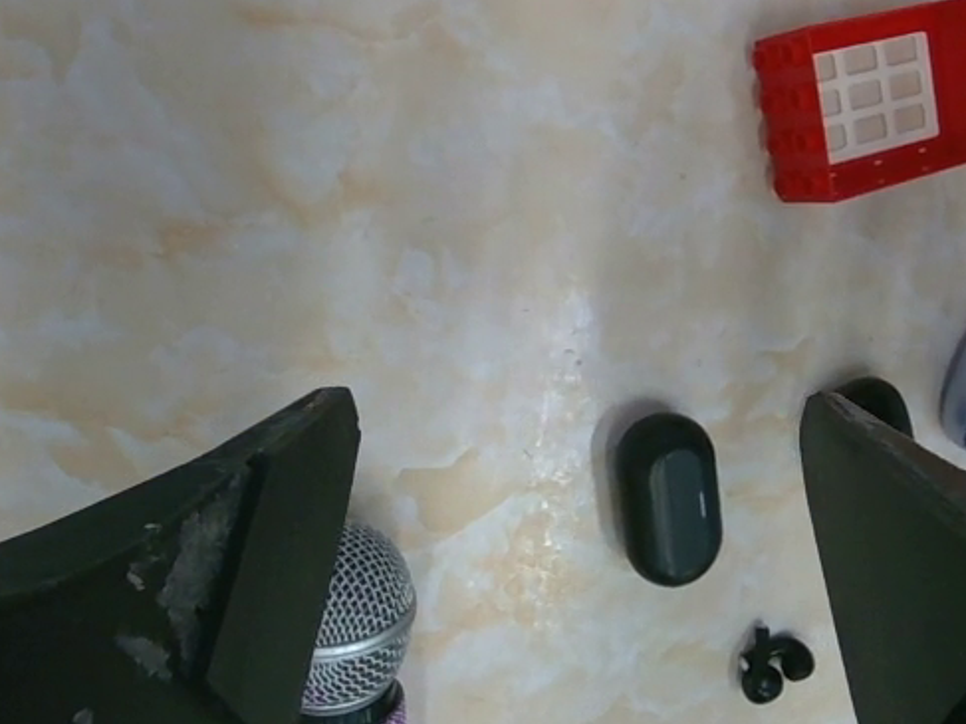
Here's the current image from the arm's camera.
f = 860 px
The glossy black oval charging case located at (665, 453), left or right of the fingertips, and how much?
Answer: 3.4 centimeters right
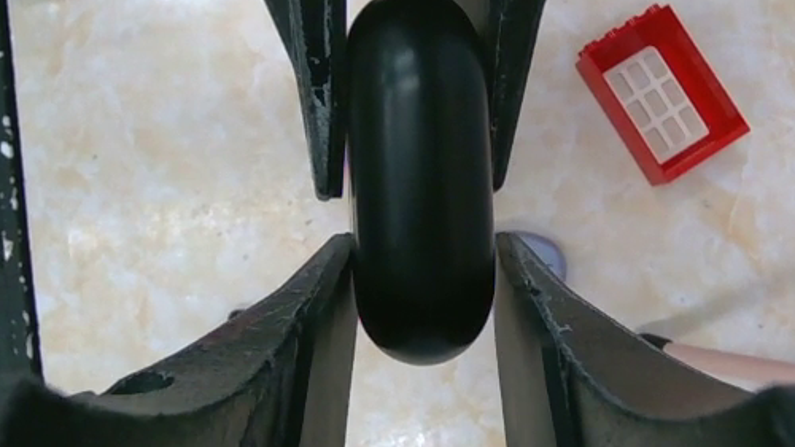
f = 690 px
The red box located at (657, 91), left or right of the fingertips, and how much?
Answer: 14.7 centimeters right
